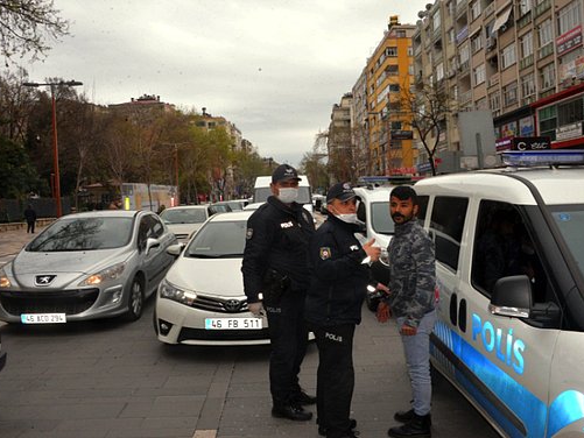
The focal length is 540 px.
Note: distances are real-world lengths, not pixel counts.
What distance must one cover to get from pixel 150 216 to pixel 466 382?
23.6 ft

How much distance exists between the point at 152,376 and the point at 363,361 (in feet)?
7.04

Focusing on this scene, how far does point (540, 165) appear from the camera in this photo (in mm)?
3489

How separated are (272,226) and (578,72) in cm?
3003

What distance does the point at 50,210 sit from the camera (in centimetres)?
4598

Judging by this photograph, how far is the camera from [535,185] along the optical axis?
9.58ft

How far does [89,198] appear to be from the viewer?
58.9m

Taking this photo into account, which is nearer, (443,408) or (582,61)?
(443,408)

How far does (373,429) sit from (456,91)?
50818 millimetres

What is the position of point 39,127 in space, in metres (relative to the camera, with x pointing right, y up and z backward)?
(-26.39, 9.56, -57.30)

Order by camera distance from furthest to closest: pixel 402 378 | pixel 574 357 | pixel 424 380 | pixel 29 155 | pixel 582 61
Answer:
pixel 29 155
pixel 582 61
pixel 402 378
pixel 424 380
pixel 574 357

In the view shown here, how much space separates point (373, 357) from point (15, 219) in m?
38.9

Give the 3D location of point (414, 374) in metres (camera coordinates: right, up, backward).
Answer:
(0.84, -1.06, -3.64)

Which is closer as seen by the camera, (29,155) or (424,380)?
(424,380)

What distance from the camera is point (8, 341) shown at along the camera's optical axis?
6.90 m

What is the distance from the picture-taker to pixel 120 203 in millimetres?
38996

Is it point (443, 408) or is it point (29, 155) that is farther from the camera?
point (29, 155)

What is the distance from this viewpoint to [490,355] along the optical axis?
10.1ft

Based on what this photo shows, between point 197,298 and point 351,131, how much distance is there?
6662 cm

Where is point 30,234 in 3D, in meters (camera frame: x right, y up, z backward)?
(-15.42, -0.93, -32.45)

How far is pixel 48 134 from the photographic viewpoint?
57358mm

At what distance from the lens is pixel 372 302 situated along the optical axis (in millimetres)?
4368

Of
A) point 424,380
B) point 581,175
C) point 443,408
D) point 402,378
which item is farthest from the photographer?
point 402,378
